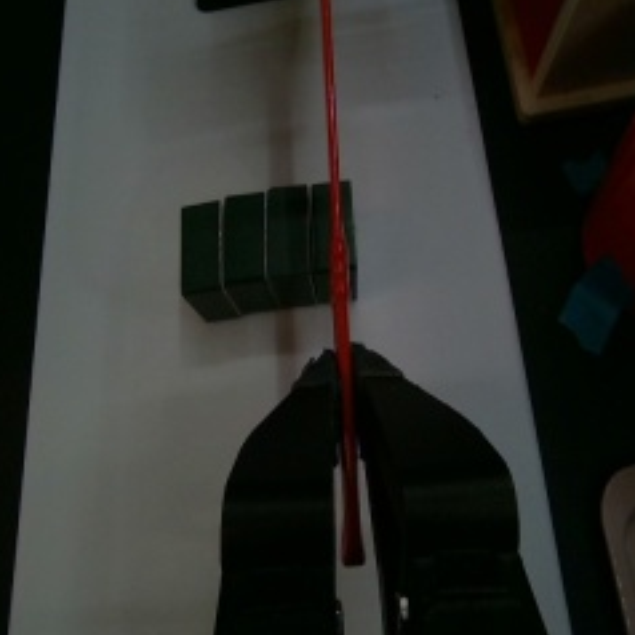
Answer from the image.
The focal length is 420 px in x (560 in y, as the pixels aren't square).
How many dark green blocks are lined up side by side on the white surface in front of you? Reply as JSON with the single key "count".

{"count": 4}

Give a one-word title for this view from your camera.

Grasping

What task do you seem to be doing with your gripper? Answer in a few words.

Holding a thin red stick

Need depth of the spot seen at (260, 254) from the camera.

20 cm

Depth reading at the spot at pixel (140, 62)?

28 cm

